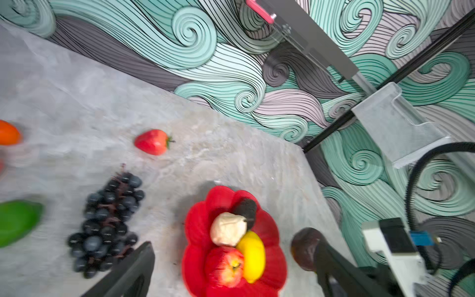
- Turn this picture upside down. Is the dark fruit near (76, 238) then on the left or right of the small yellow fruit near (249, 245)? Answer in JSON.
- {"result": "right"}
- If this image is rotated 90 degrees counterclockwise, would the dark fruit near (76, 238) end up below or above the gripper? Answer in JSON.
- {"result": "below"}
